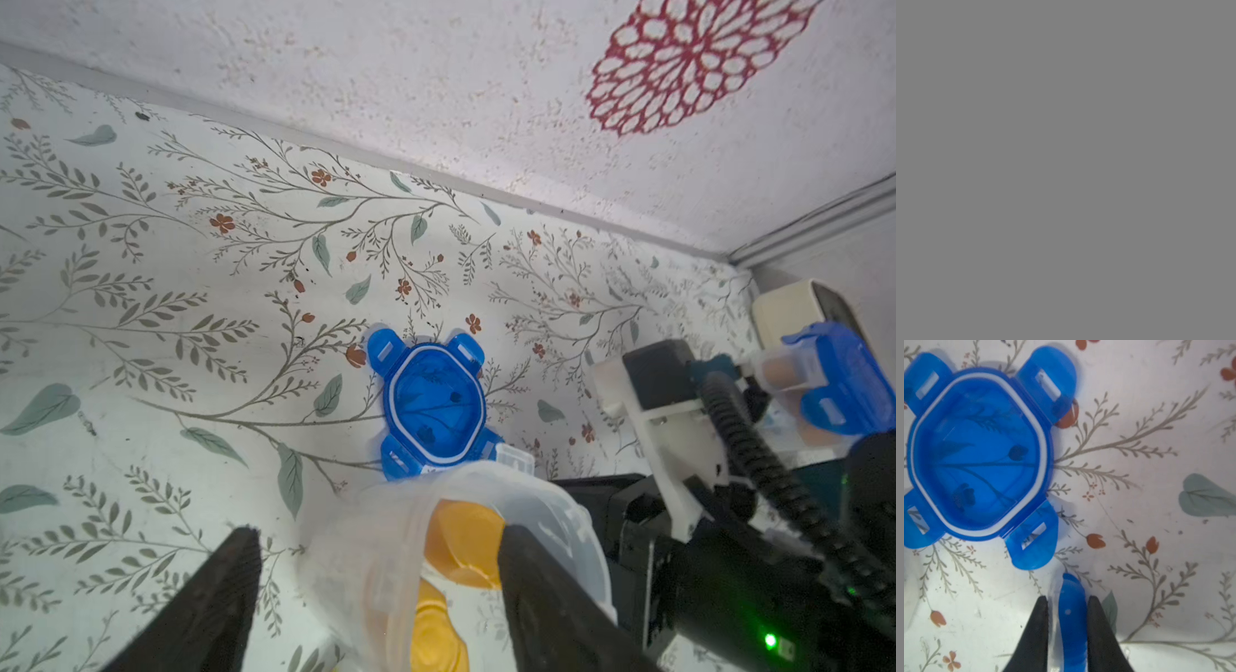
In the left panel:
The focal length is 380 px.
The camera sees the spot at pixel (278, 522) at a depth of 201 mm.
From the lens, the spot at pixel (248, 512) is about 194 mm away.
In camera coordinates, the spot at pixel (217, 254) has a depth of 229 mm.
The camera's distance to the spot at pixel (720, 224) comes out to 627 mm.
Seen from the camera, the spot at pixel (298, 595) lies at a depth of 195 mm.
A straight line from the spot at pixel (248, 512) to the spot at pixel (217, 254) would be 154 mm long.
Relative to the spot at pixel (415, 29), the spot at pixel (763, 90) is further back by 142 mm.
